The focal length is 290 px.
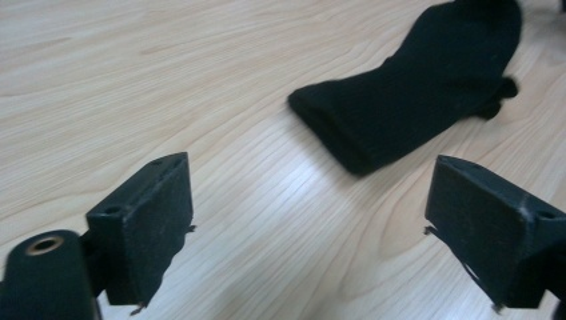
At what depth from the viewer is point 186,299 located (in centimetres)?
12.0

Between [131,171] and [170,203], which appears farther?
[131,171]

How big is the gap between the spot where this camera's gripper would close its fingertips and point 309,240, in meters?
0.042

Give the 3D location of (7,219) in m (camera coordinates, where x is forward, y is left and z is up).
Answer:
(0.135, 0.130, -0.028)

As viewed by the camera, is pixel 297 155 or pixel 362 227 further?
pixel 297 155

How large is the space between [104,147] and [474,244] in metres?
0.181

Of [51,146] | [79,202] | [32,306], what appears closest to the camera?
[32,306]

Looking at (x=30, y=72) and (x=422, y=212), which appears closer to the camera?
(x=422, y=212)

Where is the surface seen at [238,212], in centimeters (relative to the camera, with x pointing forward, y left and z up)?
(14.7, 2.3, -2.7)

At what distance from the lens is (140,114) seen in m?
0.186

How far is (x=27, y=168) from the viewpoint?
15.3 cm

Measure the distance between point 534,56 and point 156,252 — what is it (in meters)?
0.362

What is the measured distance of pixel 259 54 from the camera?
24.1 centimetres

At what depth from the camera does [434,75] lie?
227 mm

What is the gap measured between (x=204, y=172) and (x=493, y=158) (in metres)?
0.181

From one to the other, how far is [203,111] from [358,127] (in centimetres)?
10.1

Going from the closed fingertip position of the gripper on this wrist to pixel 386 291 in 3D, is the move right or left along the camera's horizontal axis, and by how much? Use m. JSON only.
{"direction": "right", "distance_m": 0.036}

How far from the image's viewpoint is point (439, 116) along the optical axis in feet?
0.650

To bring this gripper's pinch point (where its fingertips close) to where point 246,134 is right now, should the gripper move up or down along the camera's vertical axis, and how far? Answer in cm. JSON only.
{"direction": "up", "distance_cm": 2.4}

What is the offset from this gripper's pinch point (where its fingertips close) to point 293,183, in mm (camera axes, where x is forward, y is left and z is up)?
(48, 4, -5)

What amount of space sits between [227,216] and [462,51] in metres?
0.250

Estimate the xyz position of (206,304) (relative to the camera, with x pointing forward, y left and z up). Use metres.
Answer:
(0.119, 0.032, -0.060)

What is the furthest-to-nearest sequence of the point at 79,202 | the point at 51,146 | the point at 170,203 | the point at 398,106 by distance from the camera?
the point at 398,106 → the point at 51,146 → the point at 79,202 → the point at 170,203

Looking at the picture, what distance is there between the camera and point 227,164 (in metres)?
0.166

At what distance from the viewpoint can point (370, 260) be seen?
0.448ft

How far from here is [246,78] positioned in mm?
219

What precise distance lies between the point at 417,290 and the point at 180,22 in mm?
277
